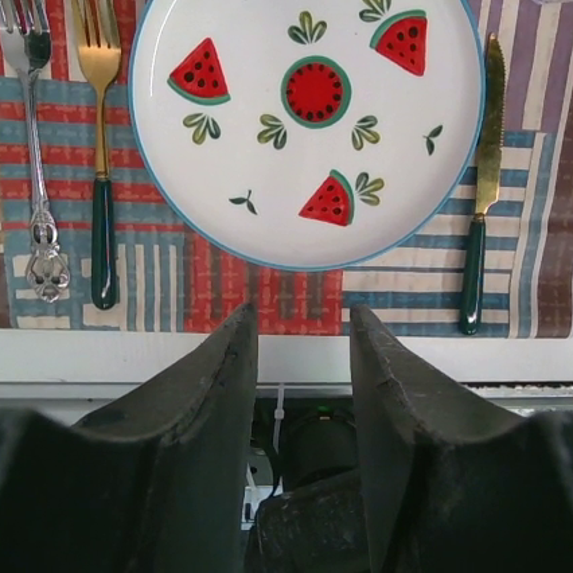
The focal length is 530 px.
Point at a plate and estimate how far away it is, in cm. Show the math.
Location: (307, 71)
Edges: (129, 98), (482, 98)
Size in the image = 482 - 129 = 353 px
Actual size: about 20.7 cm
Distance from the camera = focal length * actual size / size in the image = 530 * 20.7 / 353 = 31.1 cm
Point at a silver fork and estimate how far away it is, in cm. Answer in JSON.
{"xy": [26, 35], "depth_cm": 29.2}
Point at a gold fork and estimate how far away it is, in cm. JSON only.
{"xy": [94, 24], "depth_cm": 29.8}
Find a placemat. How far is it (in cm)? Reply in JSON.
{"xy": [180, 284], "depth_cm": 34.6}
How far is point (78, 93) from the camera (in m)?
0.308
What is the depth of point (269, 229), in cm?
33.5
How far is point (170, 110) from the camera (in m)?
0.307
